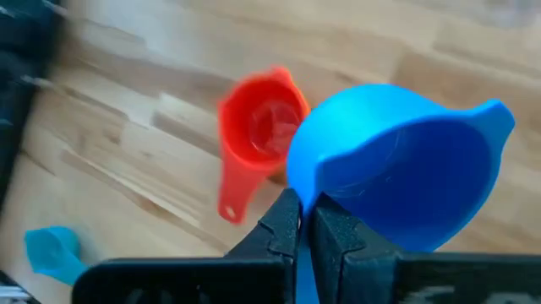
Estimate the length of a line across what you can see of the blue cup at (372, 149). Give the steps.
True size ≈ 8.0 cm
Edges: (300, 126), (492, 187)
Apparent size = √((492 − 300)² + (187 − 126)²) = 201 px
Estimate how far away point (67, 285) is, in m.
0.389
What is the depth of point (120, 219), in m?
0.361
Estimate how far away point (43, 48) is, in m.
0.398
